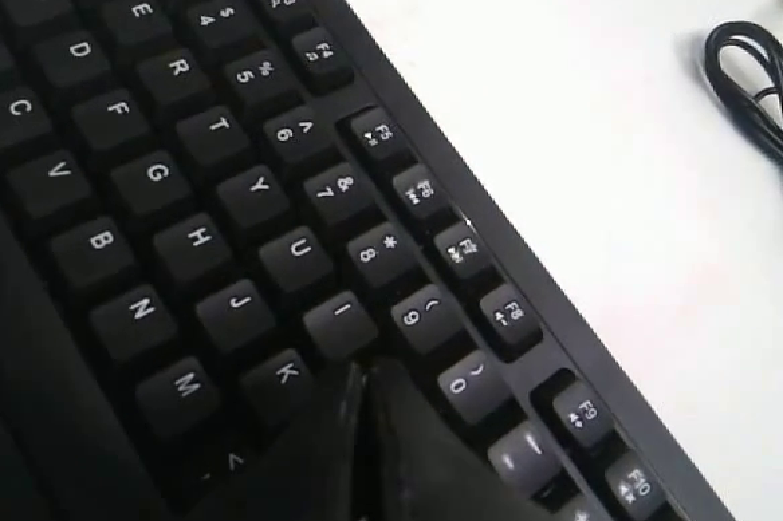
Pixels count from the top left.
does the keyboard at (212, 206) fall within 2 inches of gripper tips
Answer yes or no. No
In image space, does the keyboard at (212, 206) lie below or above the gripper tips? Above
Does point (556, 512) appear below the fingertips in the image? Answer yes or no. Yes
